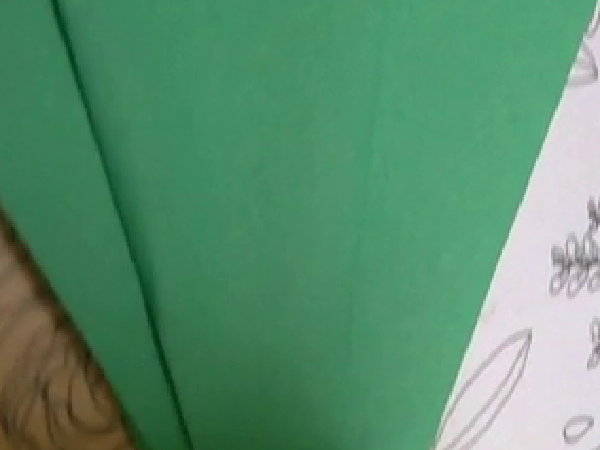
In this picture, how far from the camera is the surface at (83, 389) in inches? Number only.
3
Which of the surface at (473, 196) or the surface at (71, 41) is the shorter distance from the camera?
surface at (71, 41)
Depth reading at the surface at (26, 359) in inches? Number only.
3
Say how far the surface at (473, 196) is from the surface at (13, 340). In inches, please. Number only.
2
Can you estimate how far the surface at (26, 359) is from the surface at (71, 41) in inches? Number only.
1
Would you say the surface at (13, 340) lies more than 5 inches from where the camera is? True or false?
False.
